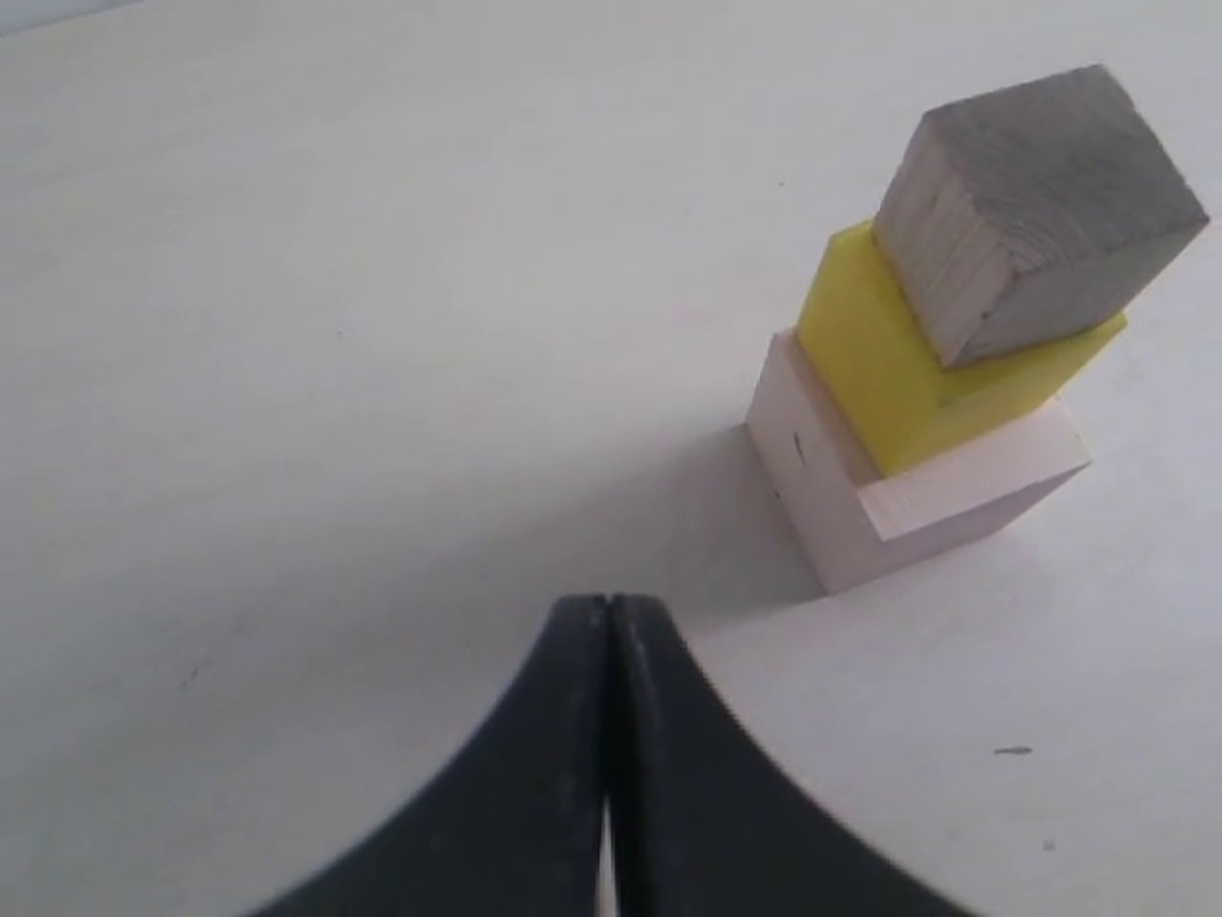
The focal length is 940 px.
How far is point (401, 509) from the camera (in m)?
0.385
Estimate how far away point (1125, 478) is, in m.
0.391
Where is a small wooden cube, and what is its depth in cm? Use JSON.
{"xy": [1037, 201], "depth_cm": 21.7}
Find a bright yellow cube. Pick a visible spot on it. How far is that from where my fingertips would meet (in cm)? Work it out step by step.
Where the fingertips would meet: at (619, 666), depth ≈ 12.0 cm
Bright yellow cube: at (909, 409), depth ≈ 27.0 cm
Ahead = object depth - fingertip depth = 27.0 - 12.0 = 15.0 cm
Right of the fingertips ≈ 8.5 cm
Down from the fingertips ≈ -3.4 cm
Straight-line distance = √(ahead² + right² + down²) = √(15.0² + 8.5² + (-3.4)²) = 17.6 cm
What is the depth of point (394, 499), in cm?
38.7
